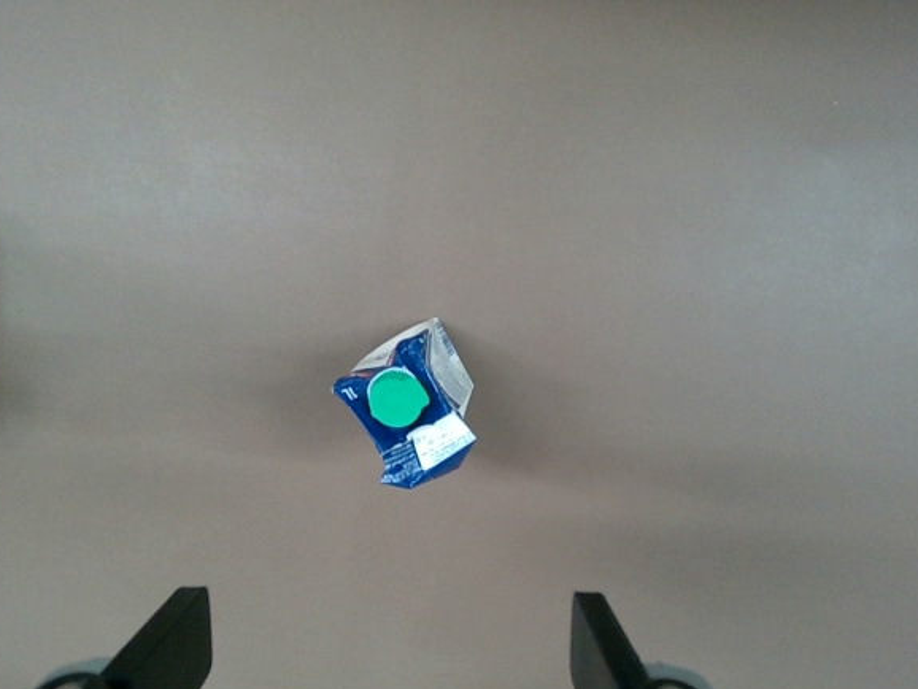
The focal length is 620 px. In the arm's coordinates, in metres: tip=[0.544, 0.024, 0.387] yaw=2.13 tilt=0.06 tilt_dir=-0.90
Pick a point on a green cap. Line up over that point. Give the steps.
Green cap: pixel (396, 396)
Where the gripper would land: (434, 444)
Gap right in the image ≈ -0.021 m
Gap up in the image ≈ 0.029 m
Image right, in the arm's axes = (cos(yaw), sin(yaw)) = (cos(2.13), sin(2.13)) = (-0.531, 0.848)
Image up, in the arm's axes = (-sin(yaw), cos(yaw)) = (-0.848, -0.531)
Move = gap right × image right + gap up × image up = -0.021 × (-0.531, 0.848) + 0.029 × (-0.848, -0.531) = (-0.013, -0.033) m
Goal = tip + move = (0.544, 0.024) + (-0.013, -0.033) = (0.531, -0.009) m
Distance to move = √((-0.013)² + (-0.033)²) = 0.035 m
Lined up to begin with (within 0.02 m)? 0.035 ≥ 0.02, so no
